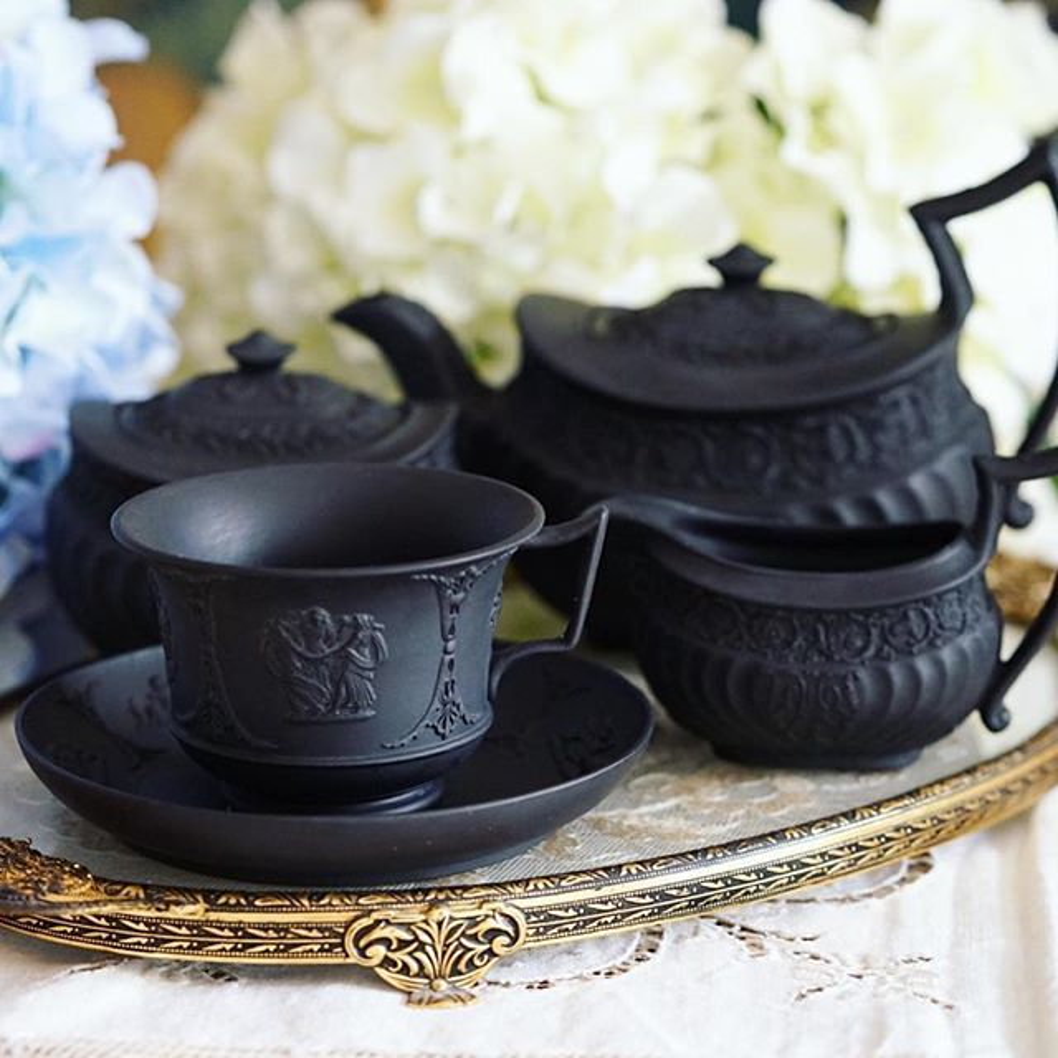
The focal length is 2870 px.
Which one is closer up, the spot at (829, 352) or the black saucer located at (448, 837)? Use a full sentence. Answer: Weighing the spot at (829, 352) against the black saucer located at (448, 837) for camera distance, the nearer is the black saucer located at (448, 837).
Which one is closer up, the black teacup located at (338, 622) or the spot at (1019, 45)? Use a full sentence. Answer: Weighing the black teacup located at (338, 622) against the spot at (1019, 45) for camera distance, the nearer is the black teacup located at (338, 622).
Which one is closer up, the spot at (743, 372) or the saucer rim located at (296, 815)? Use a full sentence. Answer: Weighing the spot at (743, 372) against the saucer rim located at (296, 815) for camera distance, the nearer is the saucer rim located at (296, 815).
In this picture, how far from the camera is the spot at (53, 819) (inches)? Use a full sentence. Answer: The spot at (53, 819) appears at a camera distance of 25.3 inches.
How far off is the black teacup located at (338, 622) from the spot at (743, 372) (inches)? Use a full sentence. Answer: The vector from the spot at (743, 372) to the black teacup located at (338, 622) has a length of 6.6 inches.
